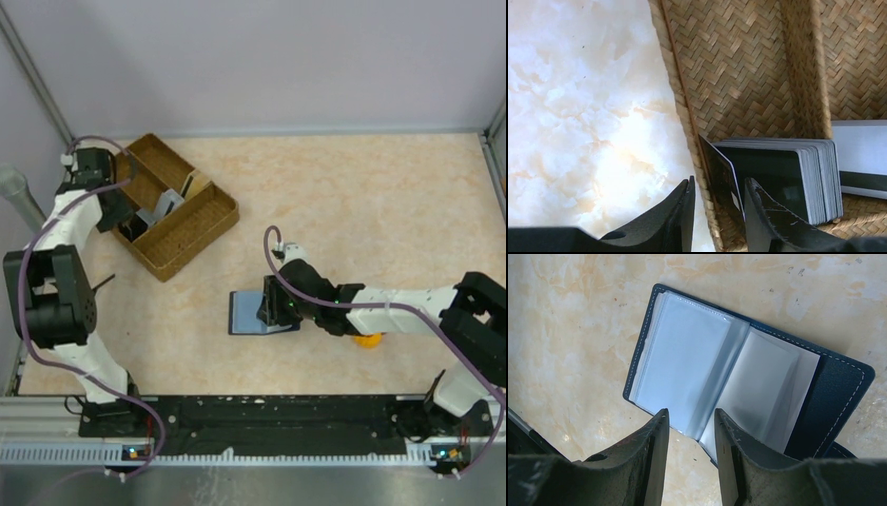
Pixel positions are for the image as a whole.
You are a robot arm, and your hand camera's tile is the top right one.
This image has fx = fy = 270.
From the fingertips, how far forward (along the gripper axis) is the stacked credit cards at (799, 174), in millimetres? 12
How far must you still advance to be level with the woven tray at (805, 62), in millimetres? 72
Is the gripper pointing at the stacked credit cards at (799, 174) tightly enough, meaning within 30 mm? no
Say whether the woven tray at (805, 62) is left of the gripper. no
